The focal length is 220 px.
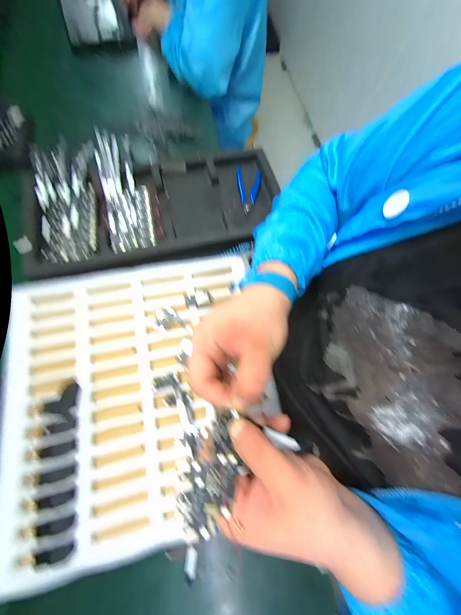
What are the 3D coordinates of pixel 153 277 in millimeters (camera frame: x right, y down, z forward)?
(-118, -45, 331)

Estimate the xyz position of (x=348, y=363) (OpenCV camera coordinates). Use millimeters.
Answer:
(119, 57, 217)

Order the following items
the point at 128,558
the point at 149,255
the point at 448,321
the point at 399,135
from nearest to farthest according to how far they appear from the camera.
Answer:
the point at 448,321
the point at 399,135
the point at 128,558
the point at 149,255

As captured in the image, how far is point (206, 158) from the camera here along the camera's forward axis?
1.471 feet

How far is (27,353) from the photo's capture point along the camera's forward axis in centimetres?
29.3

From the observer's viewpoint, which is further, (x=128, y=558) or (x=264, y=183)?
(x=264, y=183)

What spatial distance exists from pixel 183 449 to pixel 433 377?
26.5 centimetres

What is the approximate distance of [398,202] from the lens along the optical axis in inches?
6.93

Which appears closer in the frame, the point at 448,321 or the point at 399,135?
the point at 448,321

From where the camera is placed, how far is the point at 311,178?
0.942 feet

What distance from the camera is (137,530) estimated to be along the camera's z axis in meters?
0.245

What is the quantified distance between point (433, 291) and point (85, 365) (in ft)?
1.242

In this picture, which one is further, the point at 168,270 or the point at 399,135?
the point at 168,270

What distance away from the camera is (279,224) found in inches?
9.98

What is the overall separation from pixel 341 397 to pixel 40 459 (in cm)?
34.9

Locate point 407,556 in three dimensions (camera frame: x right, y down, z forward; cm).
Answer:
(14.1, 19.9, 17.2)

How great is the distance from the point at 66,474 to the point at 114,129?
0.804 meters

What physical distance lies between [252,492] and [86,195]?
0.508 meters

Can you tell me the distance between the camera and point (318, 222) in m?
0.264

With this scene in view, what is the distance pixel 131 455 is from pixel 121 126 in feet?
2.610

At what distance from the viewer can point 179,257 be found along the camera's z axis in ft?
1.319

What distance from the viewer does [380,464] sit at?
19.4 centimetres

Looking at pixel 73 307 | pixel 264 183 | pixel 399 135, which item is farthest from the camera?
pixel 264 183
